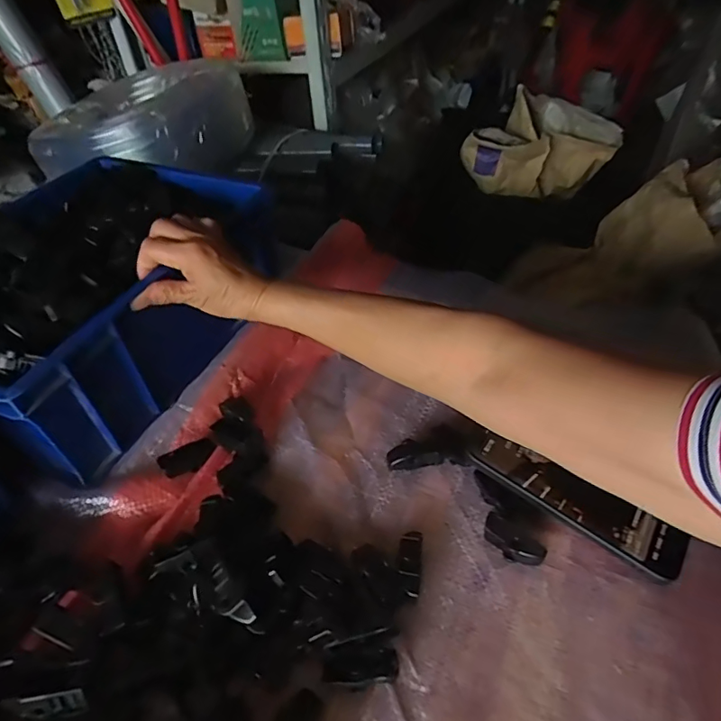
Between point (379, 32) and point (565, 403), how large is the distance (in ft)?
3.23

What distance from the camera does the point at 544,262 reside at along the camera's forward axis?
3.136 ft

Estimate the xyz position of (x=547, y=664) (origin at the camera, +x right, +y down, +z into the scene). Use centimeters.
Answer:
(11.9, 19.3, 31.8)

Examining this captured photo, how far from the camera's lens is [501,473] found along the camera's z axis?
14.89 inches

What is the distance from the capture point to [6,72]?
152.2 cm

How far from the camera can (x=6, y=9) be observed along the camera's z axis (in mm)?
1392

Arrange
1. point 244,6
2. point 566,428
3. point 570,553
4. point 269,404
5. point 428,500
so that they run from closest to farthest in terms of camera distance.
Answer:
1. point 566,428
2. point 570,553
3. point 428,500
4. point 269,404
5. point 244,6

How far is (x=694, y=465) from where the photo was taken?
0.24 meters

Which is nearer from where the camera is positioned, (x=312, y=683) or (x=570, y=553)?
(x=312, y=683)

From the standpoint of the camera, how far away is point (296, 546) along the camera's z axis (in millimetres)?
366

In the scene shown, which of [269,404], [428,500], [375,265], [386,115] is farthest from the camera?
[386,115]

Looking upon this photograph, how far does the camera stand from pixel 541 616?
13.32 inches

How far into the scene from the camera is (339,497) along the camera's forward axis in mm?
403

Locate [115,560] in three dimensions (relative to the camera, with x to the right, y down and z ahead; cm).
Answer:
(-18.0, 14.7, 36.8)

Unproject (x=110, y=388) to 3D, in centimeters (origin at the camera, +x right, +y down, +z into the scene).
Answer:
(-21.2, 2.4, 42.5)

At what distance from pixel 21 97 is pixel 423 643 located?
1.96m

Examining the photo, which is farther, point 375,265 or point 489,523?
point 375,265

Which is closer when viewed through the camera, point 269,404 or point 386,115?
point 269,404

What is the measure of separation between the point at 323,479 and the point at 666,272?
76.8cm

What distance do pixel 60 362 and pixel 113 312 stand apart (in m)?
0.06

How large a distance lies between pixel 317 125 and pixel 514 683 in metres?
0.99

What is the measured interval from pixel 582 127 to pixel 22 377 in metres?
1.25

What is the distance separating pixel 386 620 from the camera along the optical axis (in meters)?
0.33
